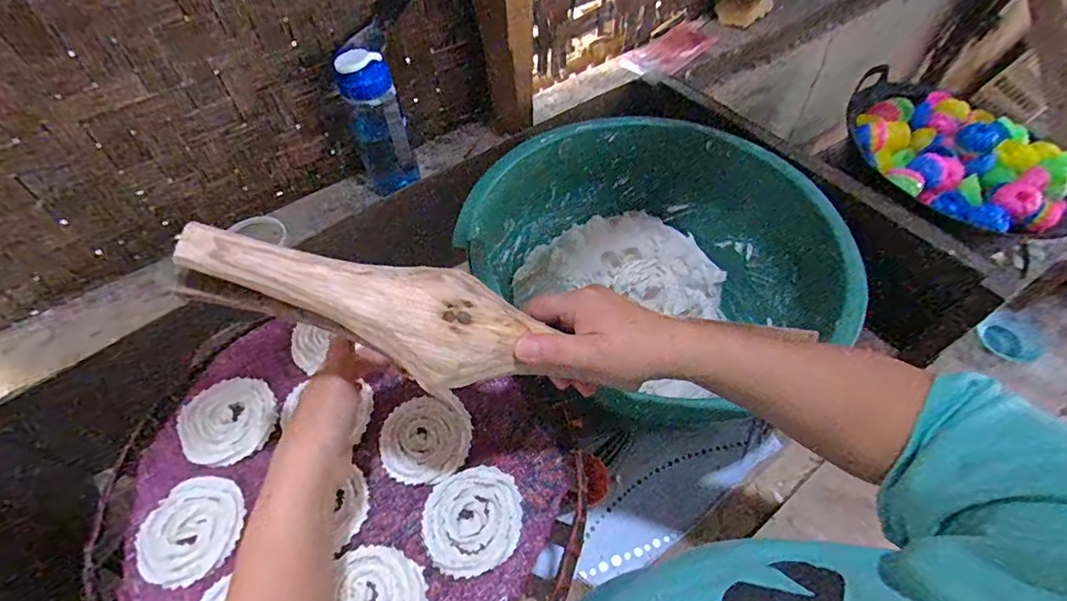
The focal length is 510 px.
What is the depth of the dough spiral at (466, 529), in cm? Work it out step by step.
Edges: (472, 467), (472, 577)
Real size ≈ 8.7 cm
Apparent size = 577 − 467 = 110 px
Distance = focal length × real size / apparent size = 510 × 8.7 / 110 = 40.3 cm
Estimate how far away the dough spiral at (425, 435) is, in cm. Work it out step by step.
Edges: (378, 438), (471, 438)
Real size ≈ 7.9 cm
Apparent size = 471 − 378 = 93 px
Distance = focal length × real size / apparent size = 510 × 7.9 / 93 = 43.3 cm
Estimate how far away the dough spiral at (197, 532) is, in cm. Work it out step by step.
Edges: (238, 486), (144, 580)
Real size ≈ 10.4 cm
Apparent size = √((238 − 144)² + (580 − 486)²) = 133 px
Distance = focal length × real size / apparent size = 510 × 10.4 / 133 = 39.9 cm
